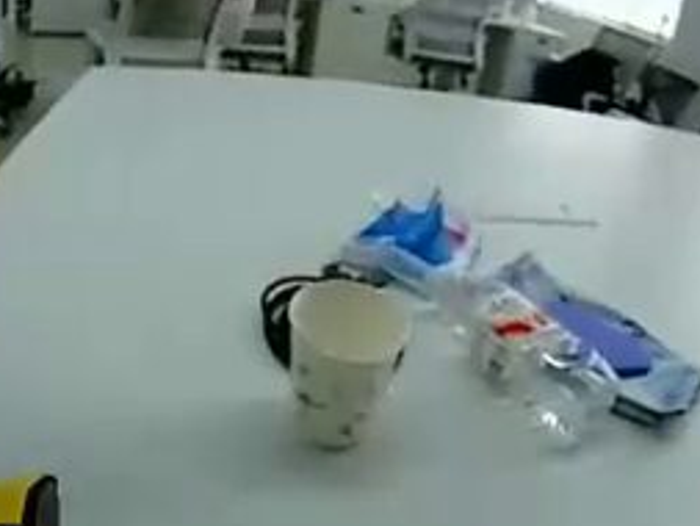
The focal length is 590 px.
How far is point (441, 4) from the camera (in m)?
3.271
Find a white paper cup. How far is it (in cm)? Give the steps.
Position in the image: (350, 325)
Edges: (350, 283), (350, 447)
Size in pixels = 447 − 283 = 164 px
Real size ≈ 9.7 cm
Depth = focal length × real size ÷ size in pixels = 590 × 9.7 ÷ 164 = 34.9 cm
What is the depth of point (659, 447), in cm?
36.7
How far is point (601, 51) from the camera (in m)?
2.755
